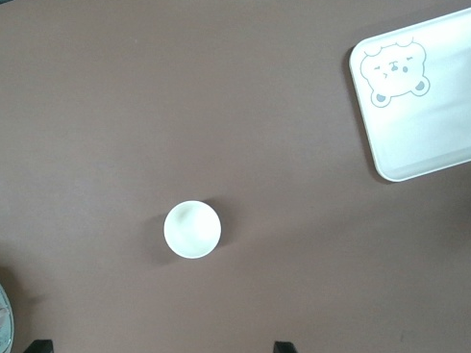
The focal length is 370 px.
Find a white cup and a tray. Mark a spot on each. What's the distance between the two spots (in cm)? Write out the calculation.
White cup: at (193, 228), depth ≈ 56.1 cm
Tray: at (421, 76), depth ≈ 56.6 cm
Difference across the image ≈ 42.0 cm
Depth difference = 56.6 − 56.1 = 0.5 cm
Distance = √(difference across the image² + depth difference²) = √(42.0² + 0.5²) = 42.0 cm
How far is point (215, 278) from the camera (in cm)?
59.1
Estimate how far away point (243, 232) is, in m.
0.586
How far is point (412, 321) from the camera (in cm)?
59.5
